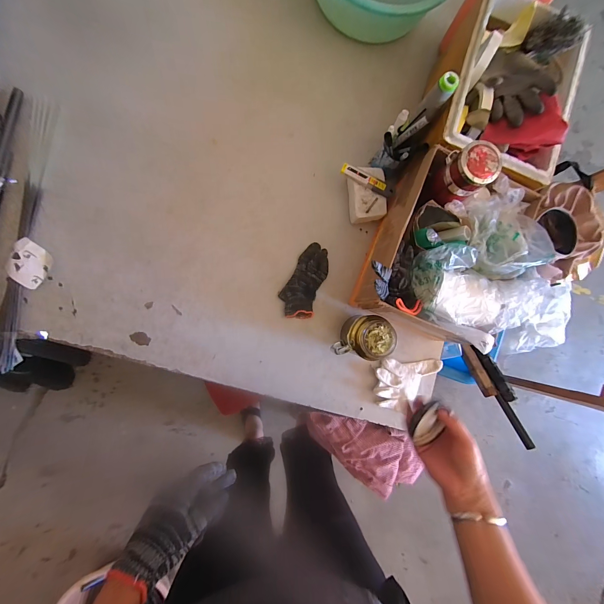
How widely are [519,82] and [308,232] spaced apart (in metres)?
0.469

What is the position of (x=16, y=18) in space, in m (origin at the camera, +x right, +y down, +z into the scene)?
(-0.557, -0.555, 0.533)

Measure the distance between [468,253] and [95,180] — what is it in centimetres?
74.4

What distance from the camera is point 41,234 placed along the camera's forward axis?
1.807 ft

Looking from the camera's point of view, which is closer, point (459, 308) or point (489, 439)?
point (459, 308)

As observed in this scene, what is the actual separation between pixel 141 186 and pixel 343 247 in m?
0.462

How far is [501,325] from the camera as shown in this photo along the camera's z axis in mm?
455

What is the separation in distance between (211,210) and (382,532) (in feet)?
4.950

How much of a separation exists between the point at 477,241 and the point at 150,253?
25.28 inches

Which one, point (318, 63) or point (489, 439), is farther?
point (489, 439)

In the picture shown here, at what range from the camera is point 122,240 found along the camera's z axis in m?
0.581

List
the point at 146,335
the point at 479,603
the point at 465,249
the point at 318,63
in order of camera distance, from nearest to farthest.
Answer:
the point at 479,603, the point at 465,249, the point at 146,335, the point at 318,63

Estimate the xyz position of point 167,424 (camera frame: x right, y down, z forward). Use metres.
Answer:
(-0.519, 0.472, 1.053)

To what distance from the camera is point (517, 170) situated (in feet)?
1.608

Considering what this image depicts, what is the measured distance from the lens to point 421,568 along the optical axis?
114.6 centimetres

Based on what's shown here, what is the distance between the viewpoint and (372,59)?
26.39 inches

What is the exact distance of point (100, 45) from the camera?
557 millimetres

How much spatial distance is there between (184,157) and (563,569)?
2.193m

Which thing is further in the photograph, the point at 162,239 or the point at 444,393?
the point at 444,393

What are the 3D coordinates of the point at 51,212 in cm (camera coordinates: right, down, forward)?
(-51.6, -18.4, 56.2)

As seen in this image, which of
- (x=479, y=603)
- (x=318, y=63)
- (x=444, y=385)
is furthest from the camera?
(x=444, y=385)

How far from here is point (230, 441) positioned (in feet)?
3.739

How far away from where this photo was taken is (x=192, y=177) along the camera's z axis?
1.967 feet
